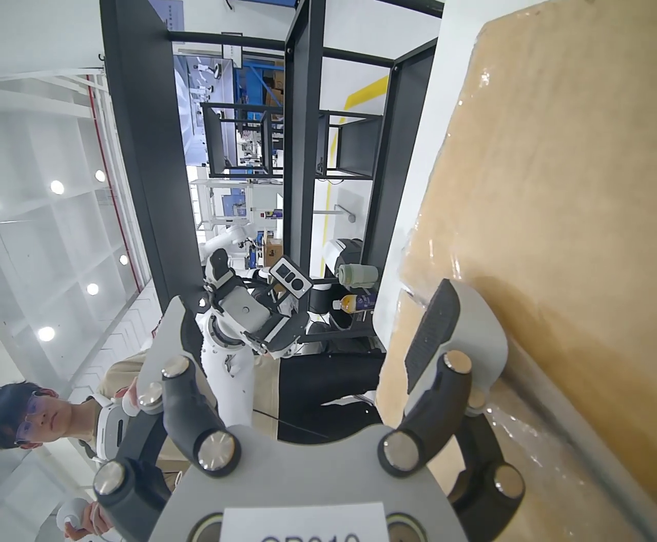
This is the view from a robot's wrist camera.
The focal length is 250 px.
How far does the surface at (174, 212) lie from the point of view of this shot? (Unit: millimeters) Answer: 593 mm
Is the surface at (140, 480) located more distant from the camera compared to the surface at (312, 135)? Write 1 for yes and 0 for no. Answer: 0
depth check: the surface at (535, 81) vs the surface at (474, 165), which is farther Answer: the surface at (474, 165)
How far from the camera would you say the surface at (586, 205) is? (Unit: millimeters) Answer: 61 mm
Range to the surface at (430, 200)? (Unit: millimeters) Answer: 120 mm
